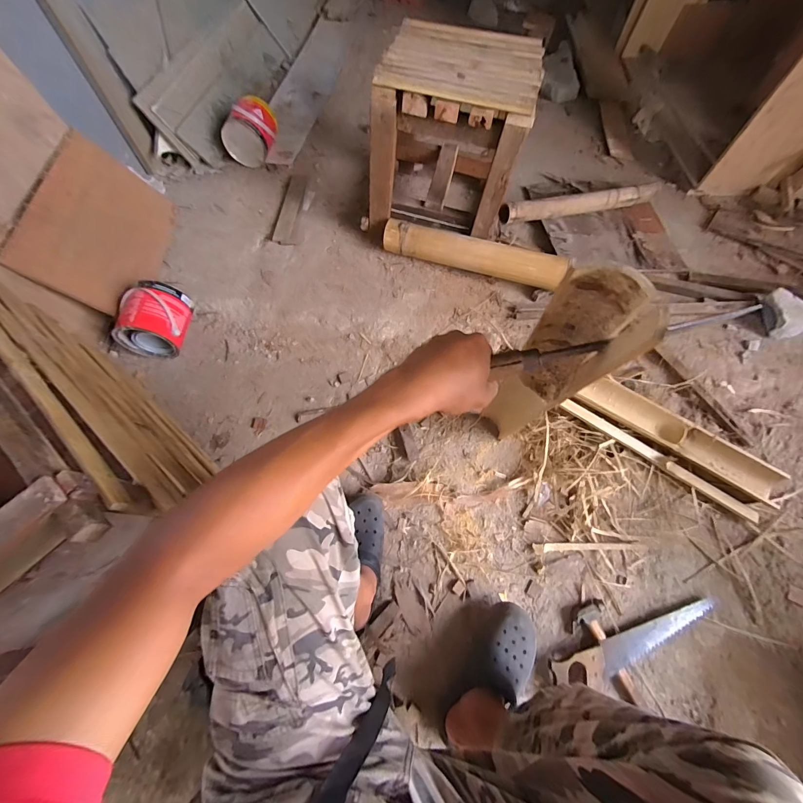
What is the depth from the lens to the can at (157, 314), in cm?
97.4
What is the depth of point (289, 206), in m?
1.217
